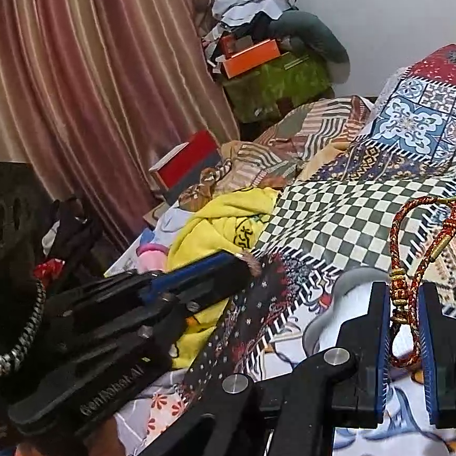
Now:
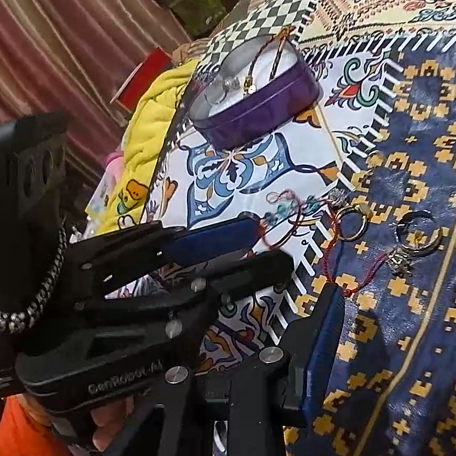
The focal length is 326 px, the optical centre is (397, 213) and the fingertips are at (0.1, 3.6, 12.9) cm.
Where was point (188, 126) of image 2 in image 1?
[286, 330]
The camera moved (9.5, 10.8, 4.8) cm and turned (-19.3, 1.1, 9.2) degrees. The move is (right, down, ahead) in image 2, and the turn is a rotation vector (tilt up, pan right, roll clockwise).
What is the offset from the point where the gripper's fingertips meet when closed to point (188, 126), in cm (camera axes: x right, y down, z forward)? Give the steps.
In image 1: (286, 330)
Lens distortion: too large to triangulate
Estimated depth ≈ 25.3 cm
Right of the camera ≈ -19.7 cm
Down from the camera ≈ -8.2 cm
From the fingertips = (right, down, depth) − fingertips = (-19.7, -8.2, 25.3) − (0.1, 3.6, 12.9) = (-19.8, -11.8, 12.4) cm
Between the fingers? no
